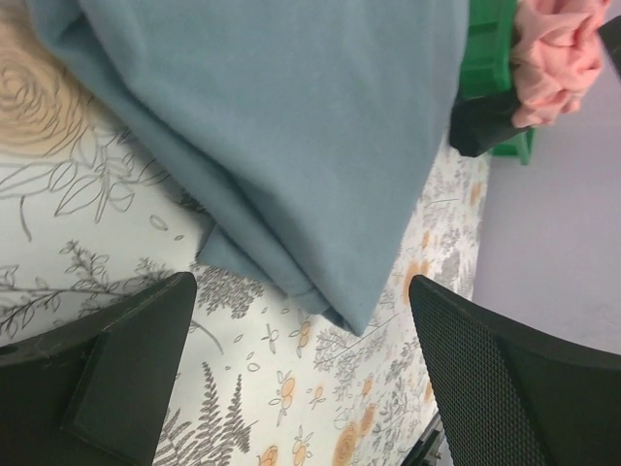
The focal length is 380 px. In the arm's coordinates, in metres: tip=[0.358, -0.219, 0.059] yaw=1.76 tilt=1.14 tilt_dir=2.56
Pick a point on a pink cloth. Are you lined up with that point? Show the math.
Pink cloth: pixel (557, 50)
Spot straight below the gripper: (224, 268)
Offset right in the picture ≈ 0.333 m
Offset up in the picture ≈ 0.158 m
Picture right, in the arm's axes = (cos(yaw), sin(yaw)) = (cos(1.76), sin(1.76)) = (-0.188, 0.982)
Picture up, in the arm's axes = (-sin(yaw), cos(yaw)) = (-0.982, -0.188)
Move = offset right · picture right + offset up · picture up = 0.333 · (-0.188, 0.982) + 0.158 · (-0.982, -0.188) = (-0.218, 0.297) m
New position = tip + move = (0.358, -0.219) + (-0.218, 0.297) = (0.140, 0.078) m
Distance to move = √((-0.218)² + 0.297²) = 0.368 m
Lined up (within 0.02 m)? 0.368 ≥ 0.02, so no
